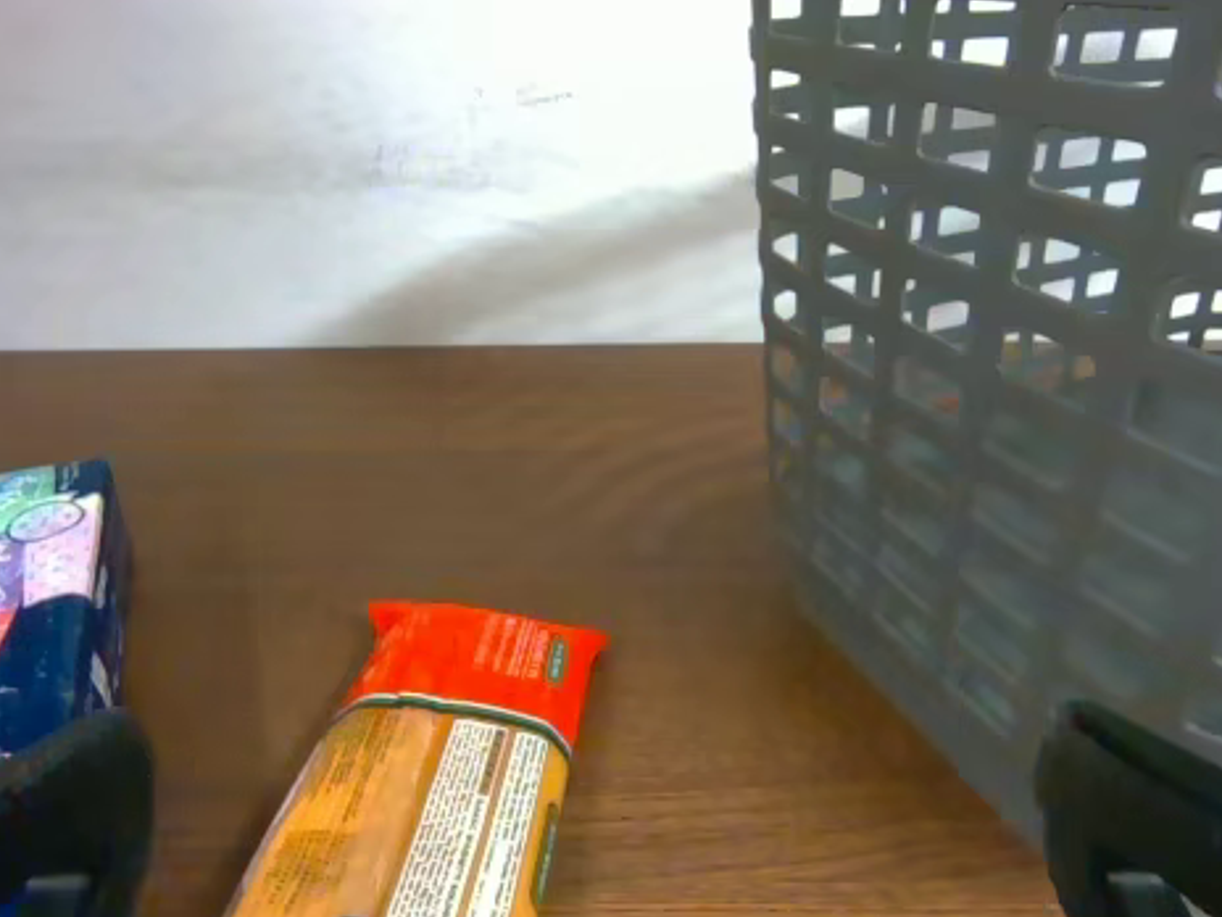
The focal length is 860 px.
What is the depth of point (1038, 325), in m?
0.19
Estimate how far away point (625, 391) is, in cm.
56.1
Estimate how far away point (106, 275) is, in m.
0.60
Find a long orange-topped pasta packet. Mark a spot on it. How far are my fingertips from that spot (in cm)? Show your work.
Where the fingertips would meet: pixel (614, 754), depth: about 9.5 cm
Long orange-topped pasta packet: pixel (414, 831), depth: about 24.4 cm
Ahead = object depth - fingertip depth = 24.4 - 9.5 = 14.9 cm
Right of the fingertips: about -5.9 cm
Down from the fingertips: about 7.5 cm
Straight-line distance = sqrt(ahead^2 + right^2 + down^2) = sqrt(14.9^2 + (-5.9)^2 + 7.5^2) = 17.7 cm
